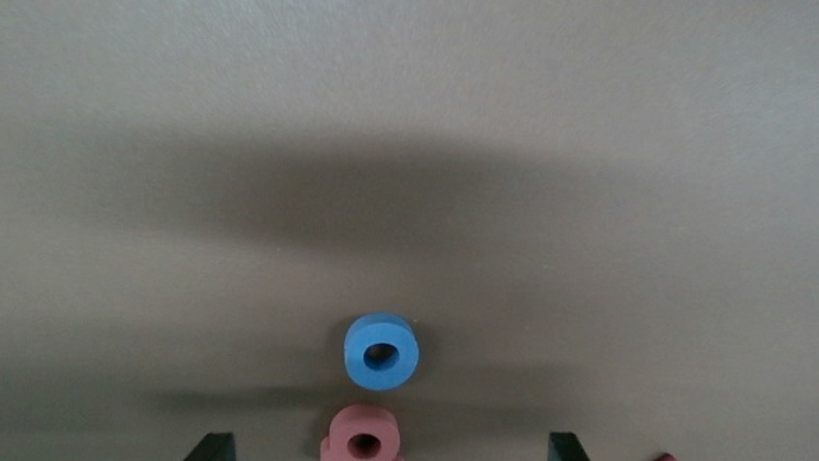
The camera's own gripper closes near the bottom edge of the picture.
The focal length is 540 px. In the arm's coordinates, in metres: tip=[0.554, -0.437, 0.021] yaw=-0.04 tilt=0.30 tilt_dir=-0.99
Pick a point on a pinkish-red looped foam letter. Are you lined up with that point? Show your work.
Pinkish-red looped foam letter: at (366, 446)
Where the gripper would land: (382, 391)
Error right in the image ≈ -0.007 m
Error up in the image ≈ -0.021 m
Image right, in the arm's axes = (cos(yaw), sin(yaw)) = (cos(-0.04), sin(-0.04)) = (0.999, -0.040)
Image up, in the arm's axes = (-sin(yaw), cos(yaw)) = (0.040, 0.999)
Move = error right × image right + error up × image up = -0.007 × (0.999, -0.040) + (-0.021) × (0.040, 0.999) = (-0.008, -0.021) m
Target = tip + move = (0.554, -0.437) + (-0.008, -0.021) = (0.546, -0.458) m
Length of the move = √((-0.008)² + (-0.021)²) = 0.022 m
Lined up (within 0.02 m)? 0.022 ≥ 0.02, so no
